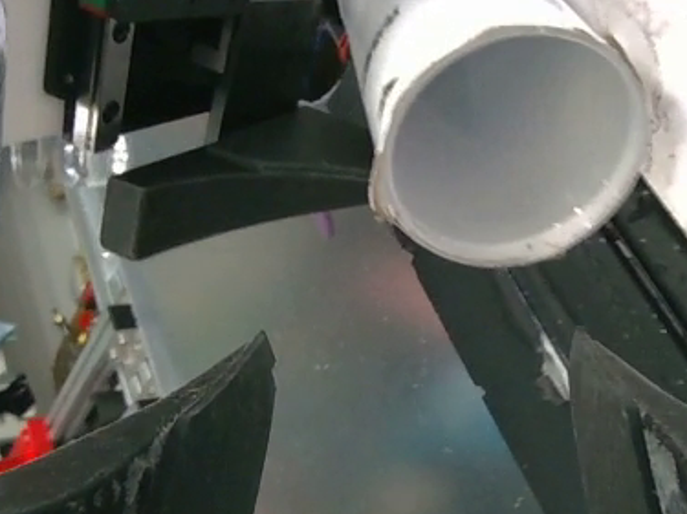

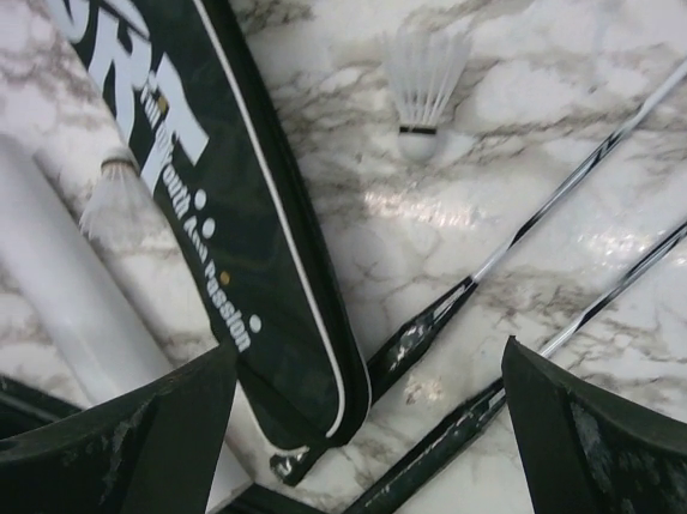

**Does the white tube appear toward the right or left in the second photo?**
Left

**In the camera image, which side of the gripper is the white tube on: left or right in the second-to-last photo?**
Right

